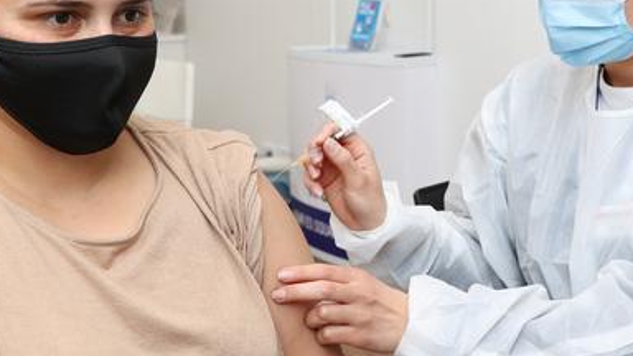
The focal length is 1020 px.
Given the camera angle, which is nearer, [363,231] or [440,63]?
[363,231]

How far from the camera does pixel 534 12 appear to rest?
3.16m

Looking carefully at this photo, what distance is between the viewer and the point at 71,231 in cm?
117

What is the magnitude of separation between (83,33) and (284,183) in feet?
10.7

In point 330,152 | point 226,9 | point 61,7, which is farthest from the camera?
point 226,9

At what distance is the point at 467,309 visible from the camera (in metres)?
1.27

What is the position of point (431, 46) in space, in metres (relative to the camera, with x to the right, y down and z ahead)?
(0.40, -0.46, 3.60)

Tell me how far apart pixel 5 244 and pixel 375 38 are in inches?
111

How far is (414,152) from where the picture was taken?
3528 millimetres

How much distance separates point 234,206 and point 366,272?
24 centimetres

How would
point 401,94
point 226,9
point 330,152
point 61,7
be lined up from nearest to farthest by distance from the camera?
point 61,7 < point 330,152 < point 401,94 < point 226,9

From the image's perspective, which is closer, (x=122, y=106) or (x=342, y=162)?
(x=122, y=106)

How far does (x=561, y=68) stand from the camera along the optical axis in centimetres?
153

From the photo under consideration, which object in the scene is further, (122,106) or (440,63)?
(440,63)

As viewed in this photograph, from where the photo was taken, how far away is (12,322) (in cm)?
107

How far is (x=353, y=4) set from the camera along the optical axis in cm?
418

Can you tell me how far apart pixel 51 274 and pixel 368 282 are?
1.34ft

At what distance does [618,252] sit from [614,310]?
13 centimetres

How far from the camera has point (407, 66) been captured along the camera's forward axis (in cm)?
347

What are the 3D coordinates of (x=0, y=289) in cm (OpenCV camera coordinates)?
(-33, 12, 108)

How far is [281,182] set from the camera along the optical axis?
4.40 meters

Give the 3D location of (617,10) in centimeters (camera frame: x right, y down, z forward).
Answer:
(39, -22, 133)
